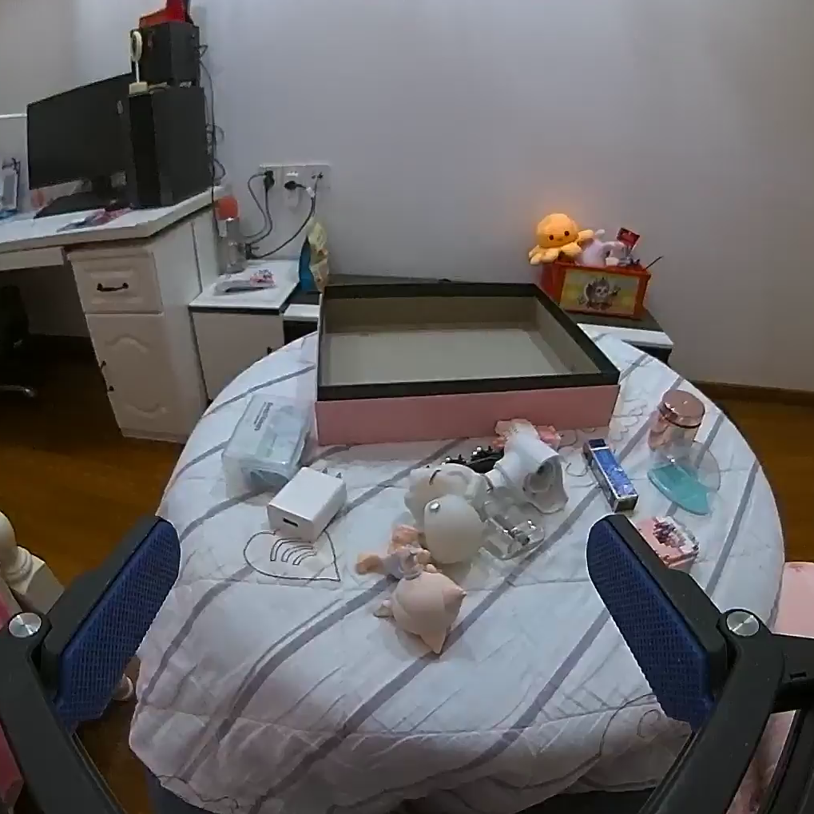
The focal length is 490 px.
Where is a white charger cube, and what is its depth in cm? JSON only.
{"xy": [299, 513], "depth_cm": 32.9}
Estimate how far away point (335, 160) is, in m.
1.51
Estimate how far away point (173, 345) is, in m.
1.35
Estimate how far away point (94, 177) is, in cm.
144.6
